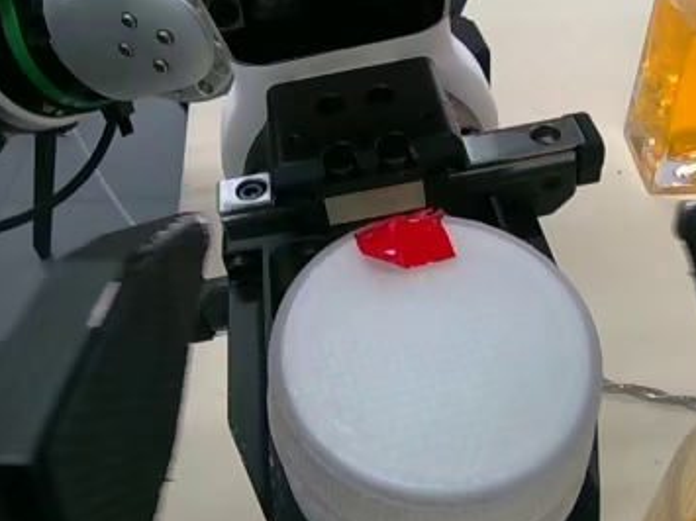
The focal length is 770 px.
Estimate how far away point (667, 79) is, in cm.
34.8
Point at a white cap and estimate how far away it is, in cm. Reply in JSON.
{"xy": [436, 388], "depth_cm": 8.9}
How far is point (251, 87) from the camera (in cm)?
15.2
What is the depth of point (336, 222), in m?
0.14
